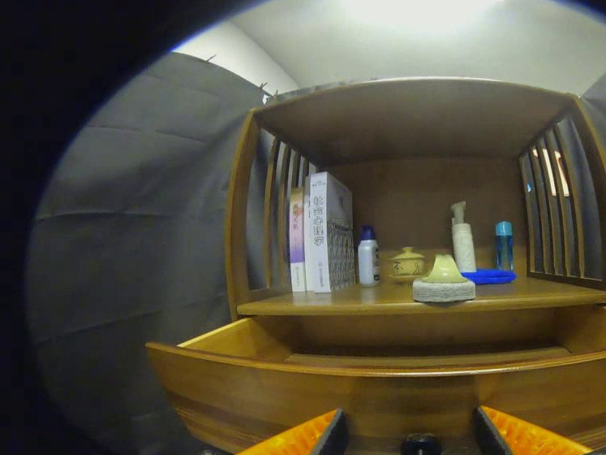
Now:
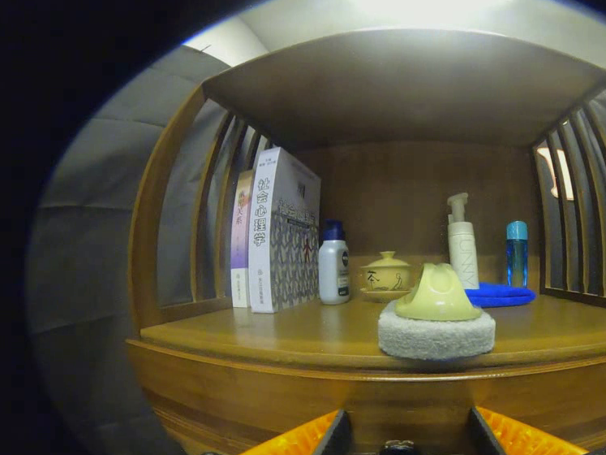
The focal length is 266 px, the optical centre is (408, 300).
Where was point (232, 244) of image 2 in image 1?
[290, 244]
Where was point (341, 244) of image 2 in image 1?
[373, 243]
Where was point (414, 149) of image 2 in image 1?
[423, 164]
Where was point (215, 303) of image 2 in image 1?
[280, 289]
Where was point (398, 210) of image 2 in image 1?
[413, 215]
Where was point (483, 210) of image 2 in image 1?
[478, 213]
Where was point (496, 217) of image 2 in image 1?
[488, 218]
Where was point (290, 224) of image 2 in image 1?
[337, 229]
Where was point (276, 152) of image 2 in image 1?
[324, 175]
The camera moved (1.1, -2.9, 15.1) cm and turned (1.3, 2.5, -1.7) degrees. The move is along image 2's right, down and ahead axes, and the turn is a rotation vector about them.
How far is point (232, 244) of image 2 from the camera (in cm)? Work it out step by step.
Same point in image 1: (290, 244)
Lens distortion: too large to triangulate
Estimated depth ≈ 32.6 cm
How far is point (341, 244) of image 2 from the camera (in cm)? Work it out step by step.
Same point in image 1: (373, 243)
Lens distortion: too large to triangulate
Estimated depth ≈ 37.3 cm
